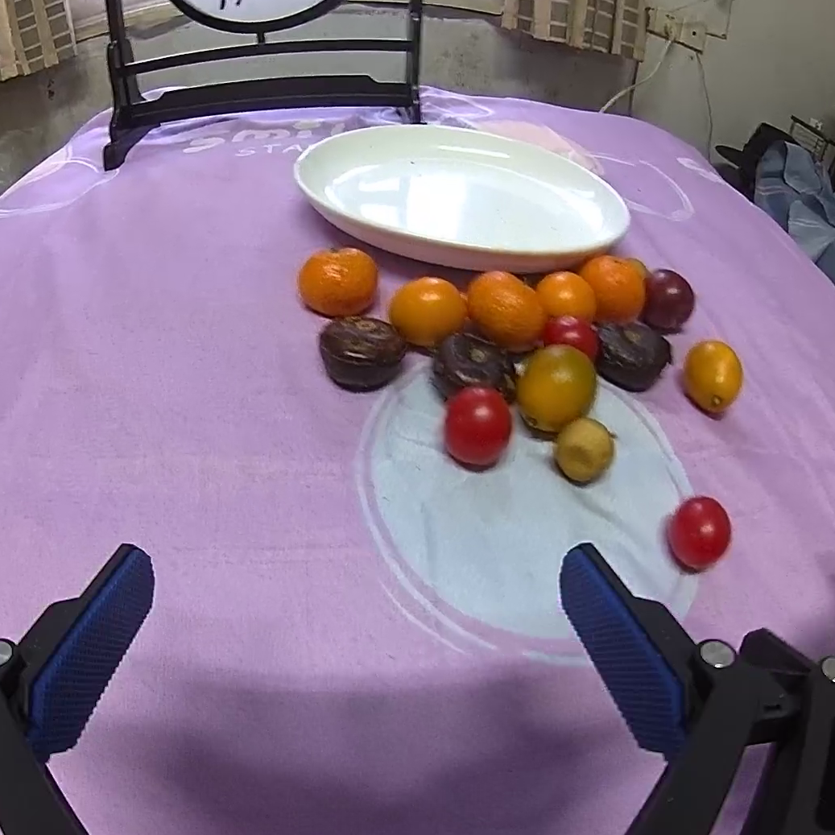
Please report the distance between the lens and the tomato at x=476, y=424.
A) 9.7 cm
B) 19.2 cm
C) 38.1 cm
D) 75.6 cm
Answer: B) 19.2 cm
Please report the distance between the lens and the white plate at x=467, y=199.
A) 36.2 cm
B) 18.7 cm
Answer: A) 36.2 cm
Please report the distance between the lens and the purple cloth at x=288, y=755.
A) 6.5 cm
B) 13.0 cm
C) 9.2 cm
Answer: B) 13.0 cm
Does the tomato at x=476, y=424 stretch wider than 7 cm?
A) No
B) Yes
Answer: A) No
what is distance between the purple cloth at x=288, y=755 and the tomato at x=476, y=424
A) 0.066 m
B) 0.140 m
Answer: B) 0.140 m
